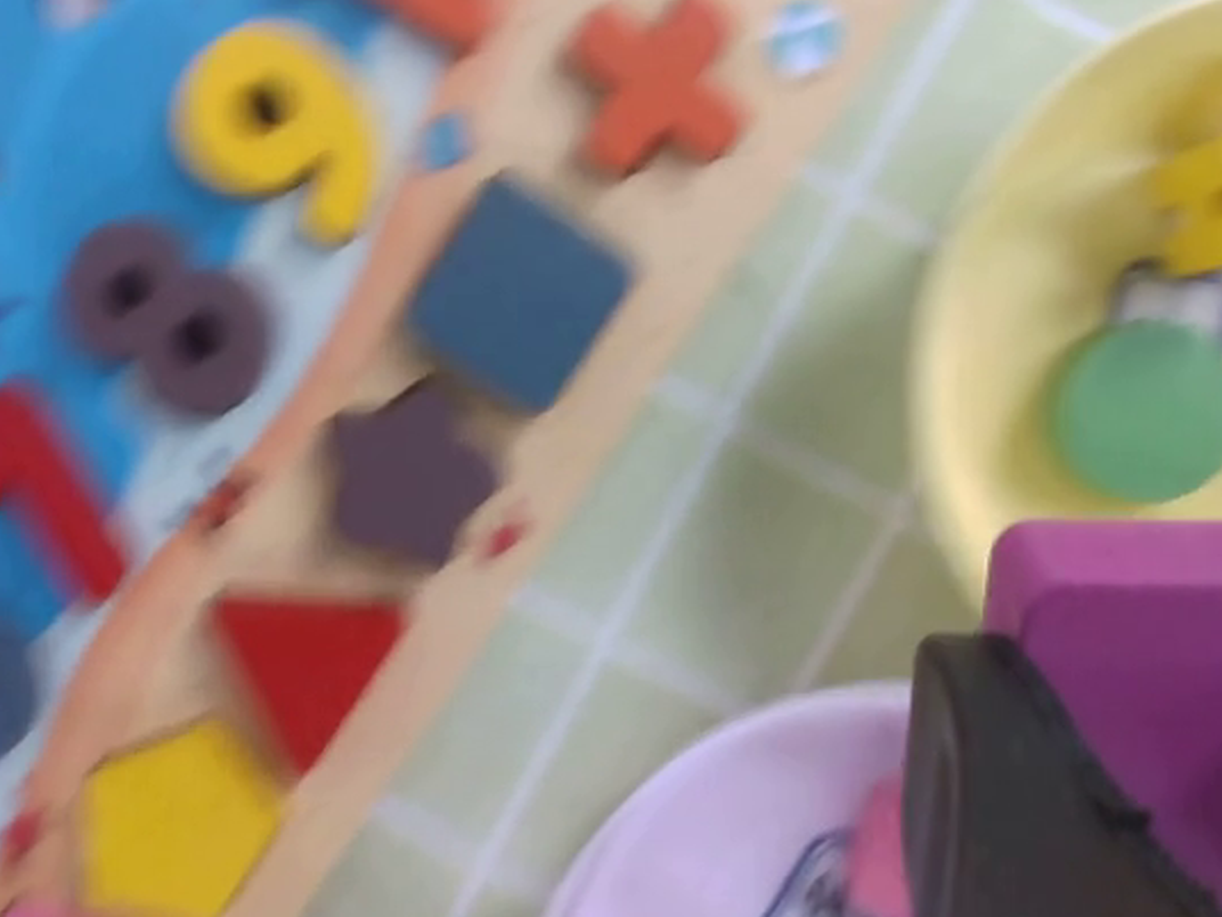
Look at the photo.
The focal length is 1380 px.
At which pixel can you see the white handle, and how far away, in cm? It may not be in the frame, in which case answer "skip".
skip
